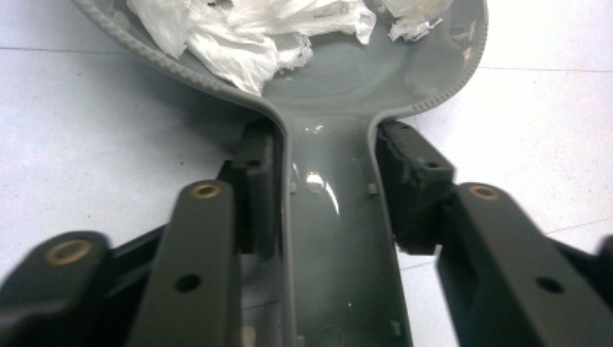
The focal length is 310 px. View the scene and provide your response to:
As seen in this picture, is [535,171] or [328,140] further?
[535,171]

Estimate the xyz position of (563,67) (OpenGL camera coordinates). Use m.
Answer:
(0.162, 0.067, -0.196)

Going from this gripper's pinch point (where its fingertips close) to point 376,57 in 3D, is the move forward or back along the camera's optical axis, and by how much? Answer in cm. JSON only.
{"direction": "forward", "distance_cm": 3.2}

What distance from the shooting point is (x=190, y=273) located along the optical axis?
0.052m

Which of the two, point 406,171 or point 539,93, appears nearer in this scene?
point 406,171

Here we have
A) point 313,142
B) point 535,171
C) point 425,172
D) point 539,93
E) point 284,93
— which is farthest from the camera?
point 539,93

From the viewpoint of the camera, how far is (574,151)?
0.173m

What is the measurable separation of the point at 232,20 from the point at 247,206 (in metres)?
0.073

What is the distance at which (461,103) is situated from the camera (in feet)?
0.517

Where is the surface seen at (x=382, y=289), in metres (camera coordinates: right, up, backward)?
(0.019, -0.029, -0.077)

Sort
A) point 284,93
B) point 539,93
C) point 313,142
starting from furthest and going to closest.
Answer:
point 539,93 > point 284,93 > point 313,142

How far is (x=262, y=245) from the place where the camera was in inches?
3.19

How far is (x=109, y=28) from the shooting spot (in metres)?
0.081

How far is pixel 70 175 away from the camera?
0.094 meters

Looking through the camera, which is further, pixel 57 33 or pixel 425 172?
pixel 57 33

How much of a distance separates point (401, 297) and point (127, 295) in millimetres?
60

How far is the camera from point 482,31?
0.417ft

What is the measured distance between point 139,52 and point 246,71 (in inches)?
1.42

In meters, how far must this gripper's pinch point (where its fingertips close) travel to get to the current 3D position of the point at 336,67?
0.048

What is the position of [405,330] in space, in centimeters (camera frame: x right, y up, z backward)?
(2.3, -3.6, -7.2)

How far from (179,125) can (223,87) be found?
3.0 cm

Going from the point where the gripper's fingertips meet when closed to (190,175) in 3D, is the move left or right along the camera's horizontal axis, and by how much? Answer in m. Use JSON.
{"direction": "left", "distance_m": 0.044}

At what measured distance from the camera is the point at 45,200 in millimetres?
90

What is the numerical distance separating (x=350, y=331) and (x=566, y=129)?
18.3 cm

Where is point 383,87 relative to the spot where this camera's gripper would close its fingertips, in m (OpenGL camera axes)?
(0.027, 0.031, -0.023)

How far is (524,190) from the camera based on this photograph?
15.2cm

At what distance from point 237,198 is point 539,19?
0.239 meters
